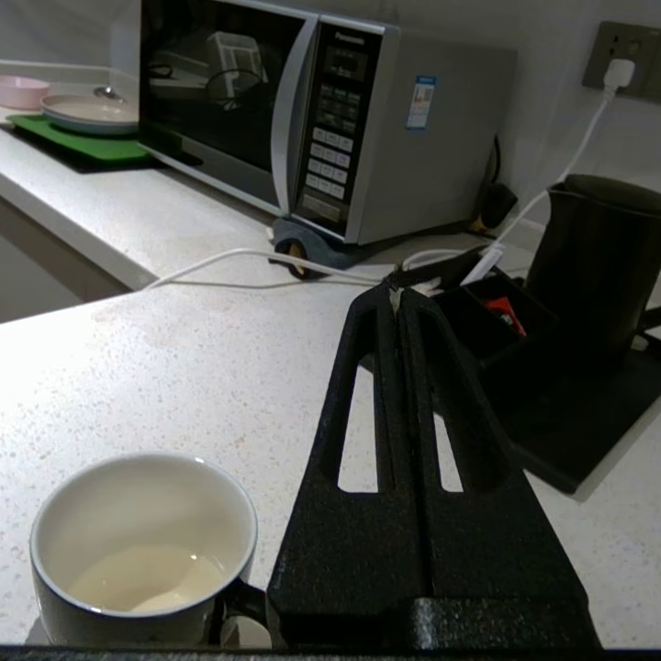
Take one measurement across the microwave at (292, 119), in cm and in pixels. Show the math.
Real span ≈ 55.8 cm
Edge pixels: (141, 90), (490, 157)
Apparent span = √((490 − 141)² + (157 − 90)²) = 355 px
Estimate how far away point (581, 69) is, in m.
0.854
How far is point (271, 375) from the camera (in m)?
0.537
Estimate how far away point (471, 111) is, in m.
0.858
